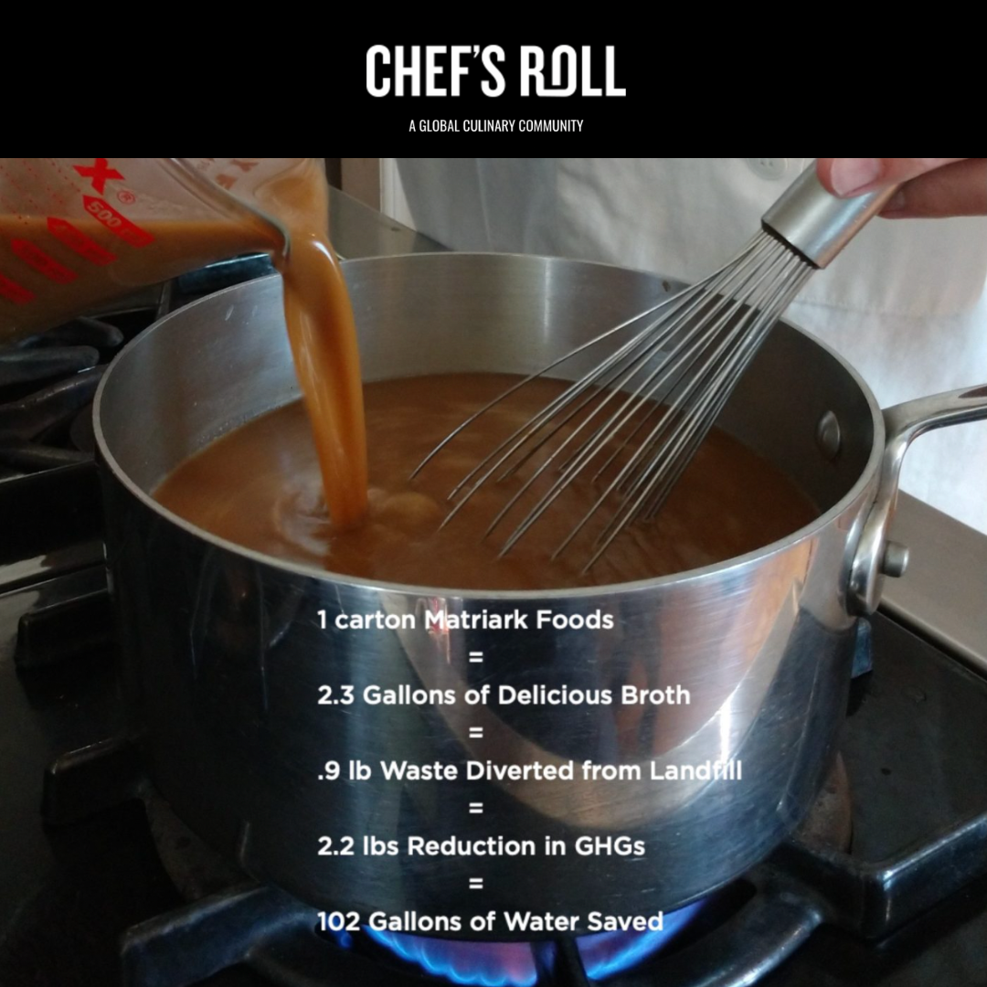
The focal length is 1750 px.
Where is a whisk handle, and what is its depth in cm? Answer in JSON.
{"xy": [821, 217], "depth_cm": 47.0}
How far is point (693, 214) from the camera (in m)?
0.674
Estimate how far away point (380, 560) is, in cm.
50.2
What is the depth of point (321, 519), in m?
0.532
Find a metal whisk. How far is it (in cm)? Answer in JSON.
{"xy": [665, 376], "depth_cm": 51.5}
